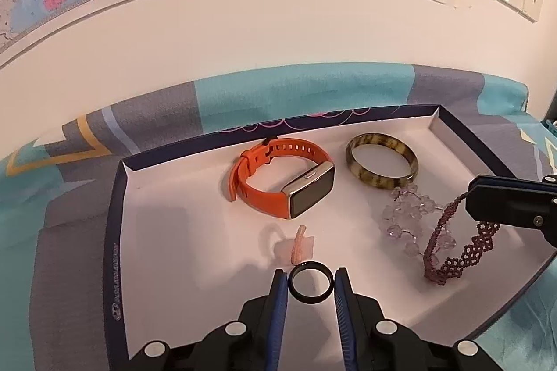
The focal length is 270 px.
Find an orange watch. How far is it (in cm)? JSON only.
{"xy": [305, 190], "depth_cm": 16.3}
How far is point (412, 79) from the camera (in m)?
0.291
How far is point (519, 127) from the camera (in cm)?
31.1
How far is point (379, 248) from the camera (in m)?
0.165
